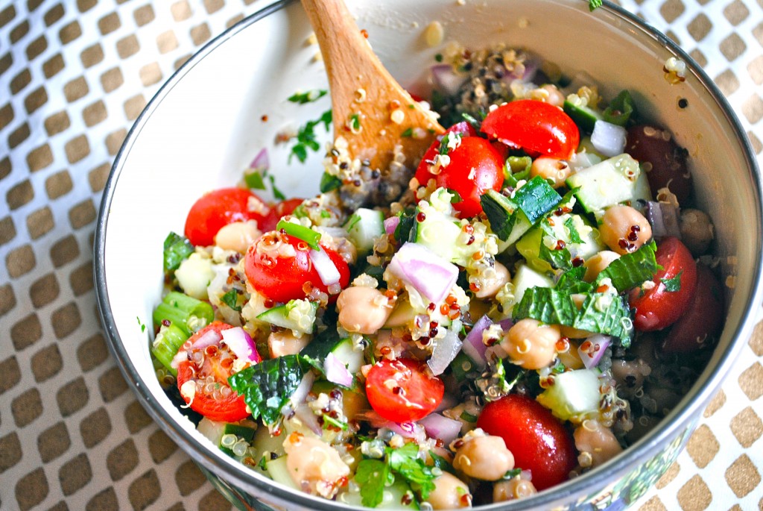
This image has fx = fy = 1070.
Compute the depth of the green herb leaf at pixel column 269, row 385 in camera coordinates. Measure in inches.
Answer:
9.0 in
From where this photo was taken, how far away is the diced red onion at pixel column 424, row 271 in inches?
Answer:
9.0 in
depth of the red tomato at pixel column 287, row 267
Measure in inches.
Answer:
9.3 in
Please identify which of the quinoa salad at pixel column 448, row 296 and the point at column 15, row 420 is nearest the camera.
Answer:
The quinoa salad at pixel column 448, row 296
